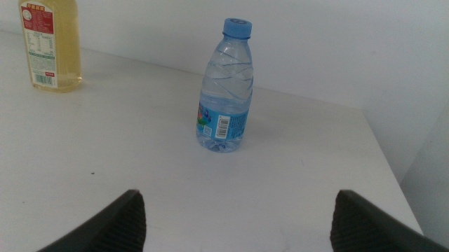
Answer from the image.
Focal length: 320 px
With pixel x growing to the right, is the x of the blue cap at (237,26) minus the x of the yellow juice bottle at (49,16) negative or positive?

positive

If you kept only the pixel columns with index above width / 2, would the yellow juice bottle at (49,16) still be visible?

no

